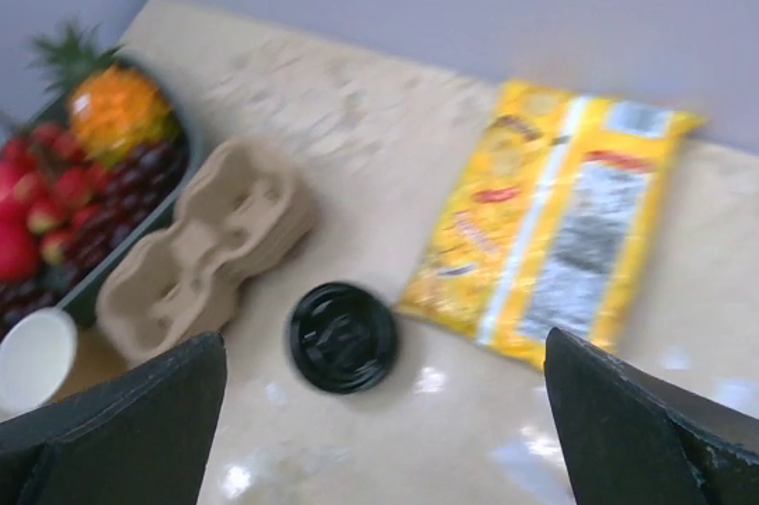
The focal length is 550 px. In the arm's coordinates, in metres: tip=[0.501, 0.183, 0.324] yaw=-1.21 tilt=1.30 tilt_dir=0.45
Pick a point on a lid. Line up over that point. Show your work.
Lid: pixel (341, 331)
Spot straight below the gripper: (511, 454)
Error right in the picture ≈ -0.127 m
Error up in the picture ≈ 0.098 m
Picture right, in the arm's axes = (cos(yaw), sin(yaw)) = (cos(-1.21), sin(-1.21)) = (0.353, -0.936)
Picture up, in the arm's axes = (-sin(yaw), cos(yaw)) = (0.936, 0.353)
Move = error right * picture right + error up * picture up = -0.127 * (0.353, -0.936) + 0.098 * (0.936, 0.353) = (0.047, 0.153) m
New position = tip + move = (0.501, 0.183) + (0.047, 0.153) = (0.548, 0.336) m
Distance to move = sqrt(0.047^2 + 0.153^2) = 0.160 m
Lined up already (within 0.02 m)? 0.160 >= 0.02, so no
